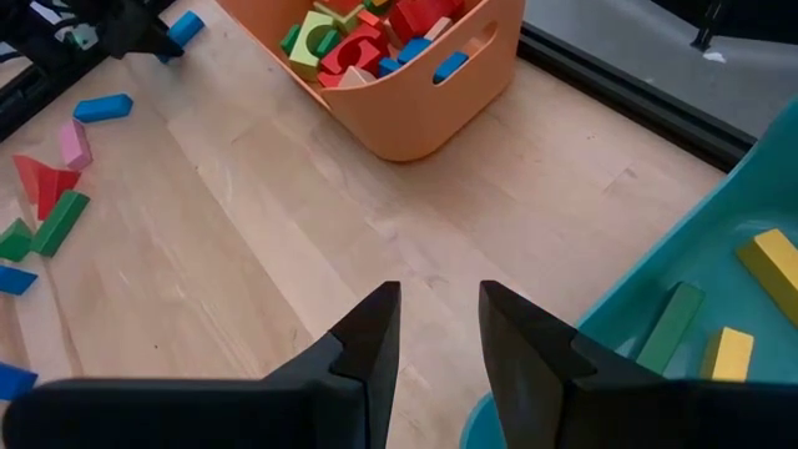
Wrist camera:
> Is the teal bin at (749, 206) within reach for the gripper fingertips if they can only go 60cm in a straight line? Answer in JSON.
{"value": true}
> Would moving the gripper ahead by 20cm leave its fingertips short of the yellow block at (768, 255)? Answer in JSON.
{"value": false}
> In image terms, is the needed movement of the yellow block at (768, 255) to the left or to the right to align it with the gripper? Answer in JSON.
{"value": "left"}
